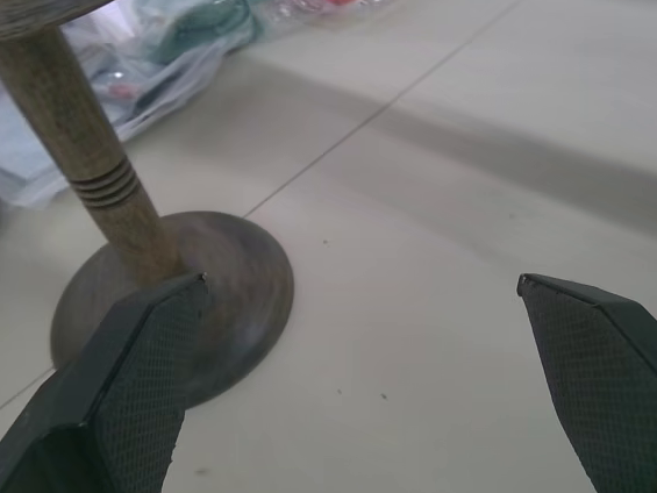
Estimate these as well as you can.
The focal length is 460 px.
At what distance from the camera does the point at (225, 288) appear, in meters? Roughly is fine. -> approx. 0.27 meters
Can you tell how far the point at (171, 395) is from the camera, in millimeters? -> approx. 77 millimeters
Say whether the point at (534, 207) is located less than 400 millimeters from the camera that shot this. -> yep
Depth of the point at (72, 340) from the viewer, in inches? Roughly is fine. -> approx. 10 inches
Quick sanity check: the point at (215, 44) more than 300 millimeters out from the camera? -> yep
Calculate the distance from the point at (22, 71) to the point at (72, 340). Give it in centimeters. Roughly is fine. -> approx. 16 centimeters
